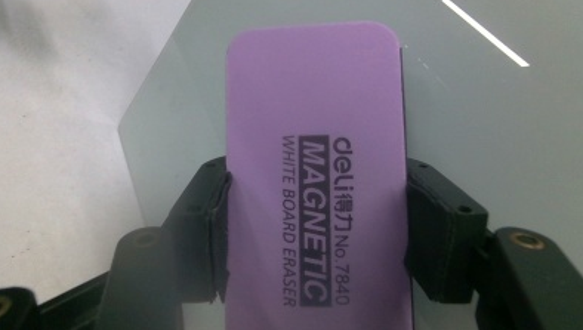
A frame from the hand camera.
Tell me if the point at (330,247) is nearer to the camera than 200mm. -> Yes.
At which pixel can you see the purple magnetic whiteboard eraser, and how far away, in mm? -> (314,176), 87mm
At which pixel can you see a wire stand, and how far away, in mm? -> No wire stand in view, so I can't say.
